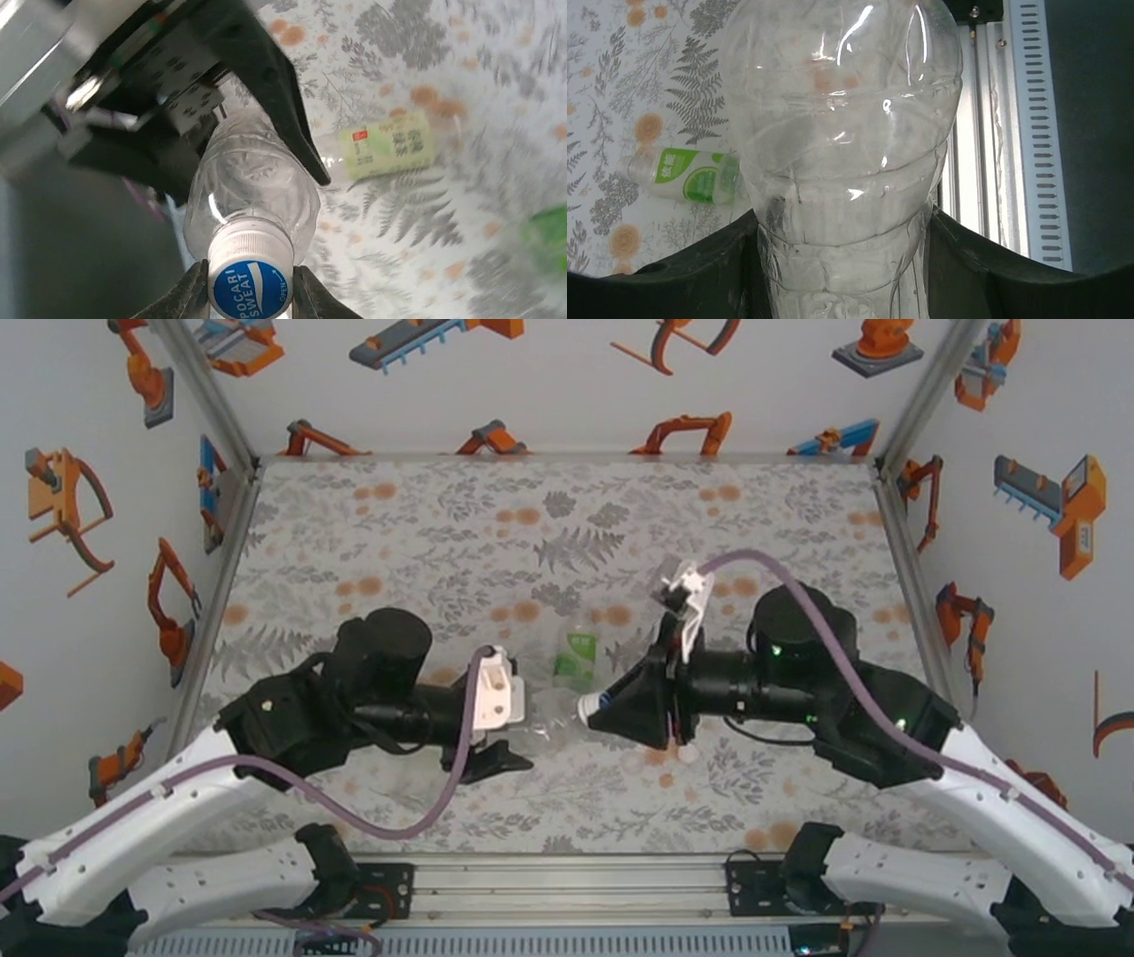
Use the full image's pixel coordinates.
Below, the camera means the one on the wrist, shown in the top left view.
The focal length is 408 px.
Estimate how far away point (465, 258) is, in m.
0.429
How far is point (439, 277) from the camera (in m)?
0.433
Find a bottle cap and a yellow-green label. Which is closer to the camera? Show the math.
Bottle cap: pixel (250, 289), depth ~ 11.3 cm
Yellow-green label: pixel (387, 147), depth ~ 45.2 cm
Compare the depths: 11.3 < 45.2
Answer: bottle cap
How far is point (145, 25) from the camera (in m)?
0.163
